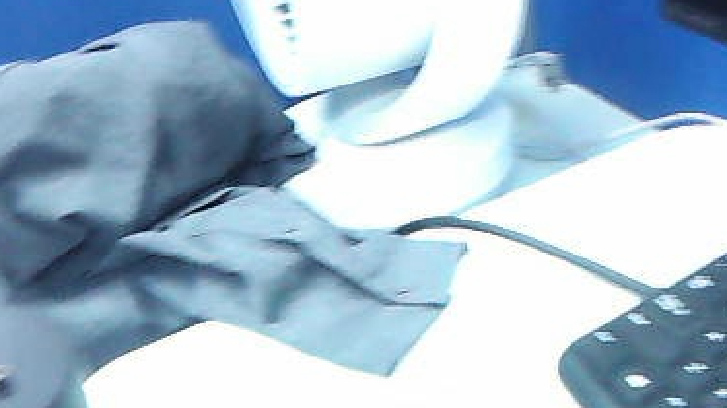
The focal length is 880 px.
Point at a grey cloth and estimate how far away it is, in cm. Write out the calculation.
Position in the image: (90, 187)
Endpoints: (152, 338), (159, 23)
Size in the image = sqrt((159 - 152)**2 + (338 - 23)**2) = 315 px
Physical size ~ 19.3 cm
Depth = focal length * physical size / size in the image = 880 * 19.3 / 315 = 53.9 cm
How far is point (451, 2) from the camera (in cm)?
52.5
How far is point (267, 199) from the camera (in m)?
0.52
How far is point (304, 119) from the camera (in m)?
0.66
